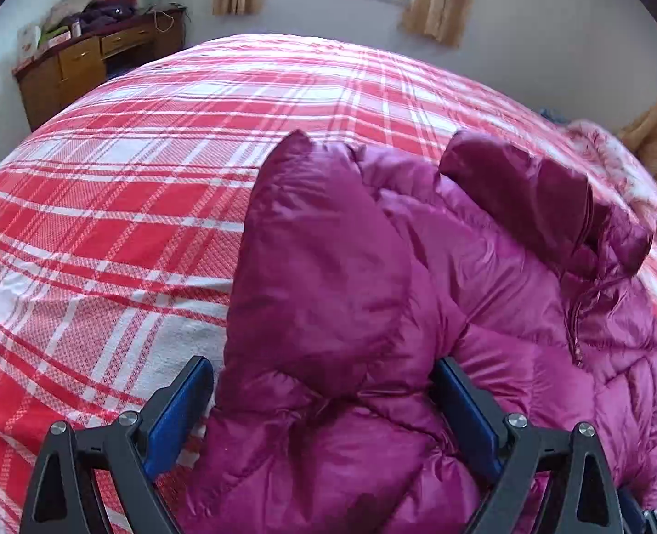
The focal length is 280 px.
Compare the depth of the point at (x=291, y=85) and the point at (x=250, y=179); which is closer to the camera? The point at (x=250, y=179).
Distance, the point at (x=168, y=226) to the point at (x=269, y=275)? Approx. 11.2 cm.
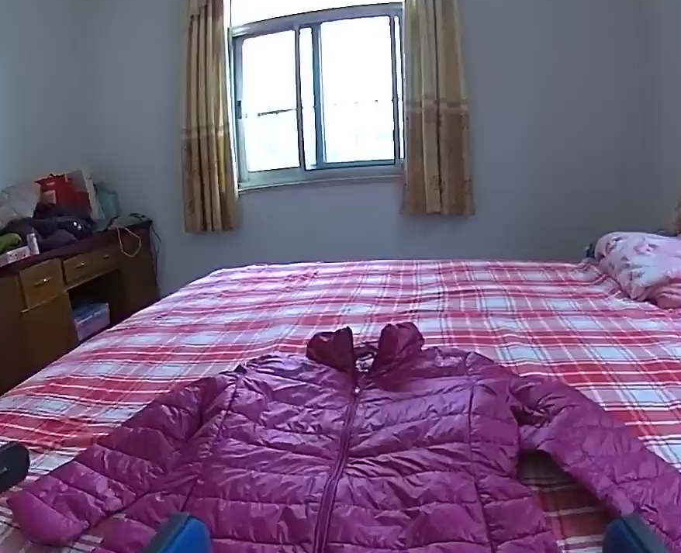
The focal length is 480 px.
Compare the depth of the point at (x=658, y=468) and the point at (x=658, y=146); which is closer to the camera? The point at (x=658, y=468).
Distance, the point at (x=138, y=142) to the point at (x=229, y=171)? Approx. 71.3 cm.
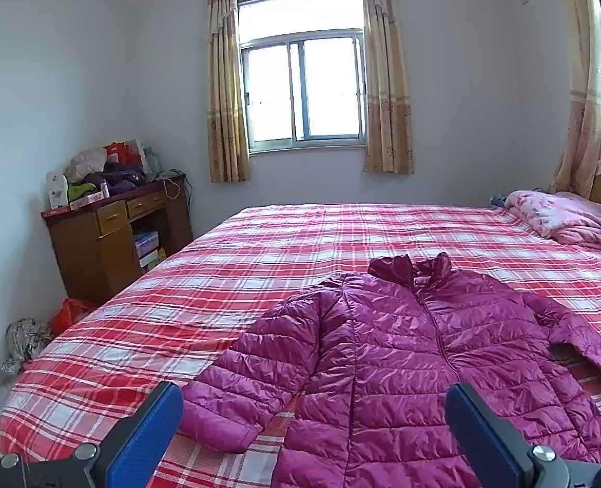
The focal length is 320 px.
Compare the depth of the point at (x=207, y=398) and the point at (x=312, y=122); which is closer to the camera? The point at (x=207, y=398).
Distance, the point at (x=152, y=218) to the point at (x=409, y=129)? Approx. 207.7 cm.
